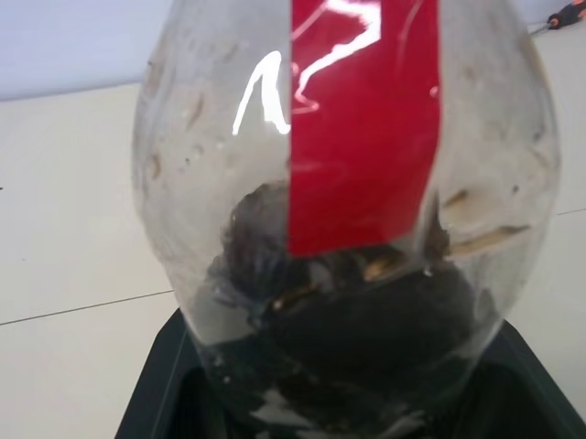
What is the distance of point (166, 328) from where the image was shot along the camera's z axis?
7.2 centimetres

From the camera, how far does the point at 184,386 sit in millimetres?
60

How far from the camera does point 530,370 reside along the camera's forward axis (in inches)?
2.57

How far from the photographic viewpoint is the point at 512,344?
0.069 metres
